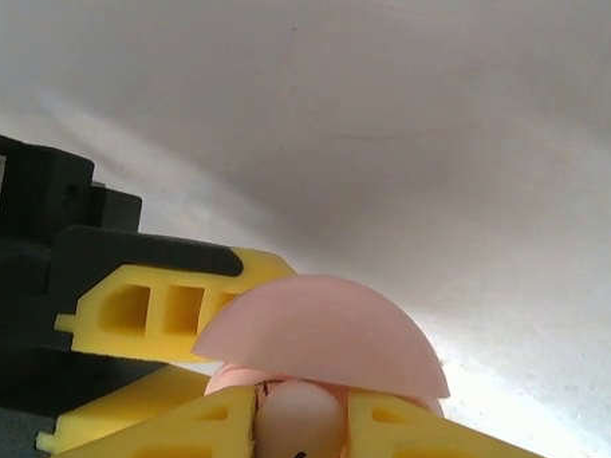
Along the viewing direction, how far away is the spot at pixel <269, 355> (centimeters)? 8.7 centimeters, roughly.
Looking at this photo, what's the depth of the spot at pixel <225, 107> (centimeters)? 22.4 centimeters from the camera.
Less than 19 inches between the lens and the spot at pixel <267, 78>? Yes.
